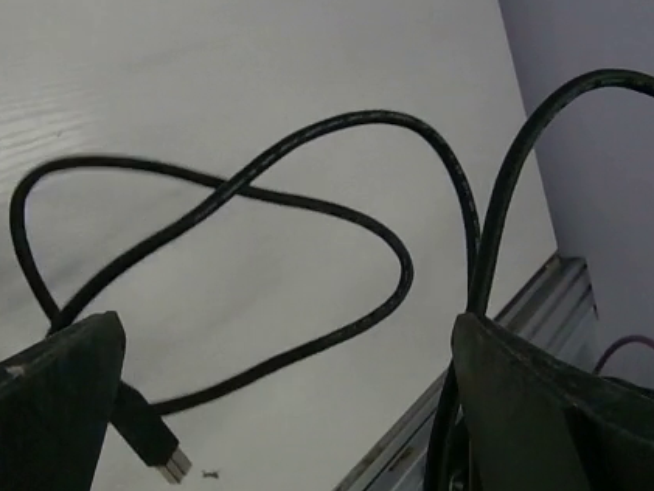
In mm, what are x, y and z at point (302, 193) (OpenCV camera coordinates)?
(-17, -35, 410)

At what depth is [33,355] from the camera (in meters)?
0.11

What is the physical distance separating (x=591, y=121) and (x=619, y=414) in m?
0.69

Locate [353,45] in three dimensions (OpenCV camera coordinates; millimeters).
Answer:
(20, -152, 467)

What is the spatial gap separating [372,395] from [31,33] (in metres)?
0.32

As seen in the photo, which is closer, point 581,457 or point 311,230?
point 581,457

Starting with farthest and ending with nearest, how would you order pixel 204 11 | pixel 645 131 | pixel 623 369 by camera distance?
pixel 623 369
pixel 645 131
pixel 204 11

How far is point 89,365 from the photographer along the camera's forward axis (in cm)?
12.5

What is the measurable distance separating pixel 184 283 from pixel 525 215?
0.46 metres

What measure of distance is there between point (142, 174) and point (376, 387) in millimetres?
236

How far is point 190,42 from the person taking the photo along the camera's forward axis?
35.1 cm

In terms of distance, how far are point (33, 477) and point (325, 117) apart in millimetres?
364

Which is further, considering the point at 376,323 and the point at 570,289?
the point at 570,289

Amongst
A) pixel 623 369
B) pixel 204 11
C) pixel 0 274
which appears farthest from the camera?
pixel 623 369

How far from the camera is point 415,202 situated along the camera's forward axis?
1.680 feet

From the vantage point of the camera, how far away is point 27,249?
268 mm

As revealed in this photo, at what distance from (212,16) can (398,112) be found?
0.594 feet

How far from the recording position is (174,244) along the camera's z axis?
33.0 centimetres

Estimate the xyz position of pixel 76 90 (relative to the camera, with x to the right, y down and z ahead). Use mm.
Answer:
(-123, -76, 296)

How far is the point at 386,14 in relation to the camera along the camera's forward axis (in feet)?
1.65

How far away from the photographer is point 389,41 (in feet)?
1.65

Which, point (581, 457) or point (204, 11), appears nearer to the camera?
point (581, 457)

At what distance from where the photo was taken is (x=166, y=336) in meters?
0.32
